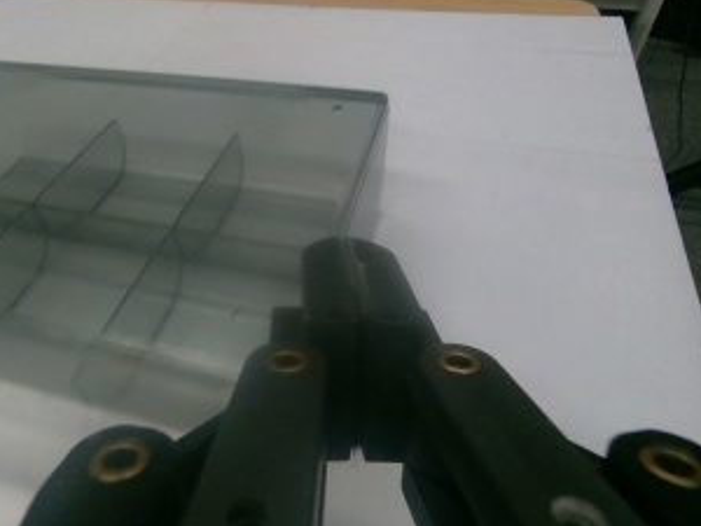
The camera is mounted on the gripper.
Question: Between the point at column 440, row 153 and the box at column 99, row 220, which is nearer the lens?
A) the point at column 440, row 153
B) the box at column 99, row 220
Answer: B

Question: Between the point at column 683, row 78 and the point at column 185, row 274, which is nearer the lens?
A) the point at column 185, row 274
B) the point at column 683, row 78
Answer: A

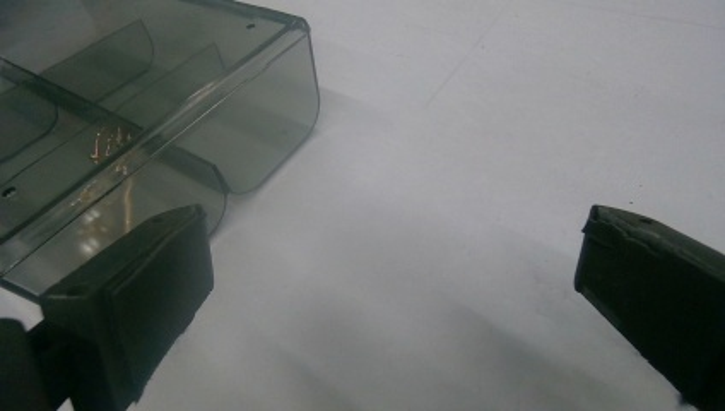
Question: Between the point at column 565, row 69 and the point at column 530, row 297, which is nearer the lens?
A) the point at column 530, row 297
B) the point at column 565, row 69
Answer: A

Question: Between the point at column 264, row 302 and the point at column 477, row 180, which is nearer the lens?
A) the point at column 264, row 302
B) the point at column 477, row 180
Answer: A

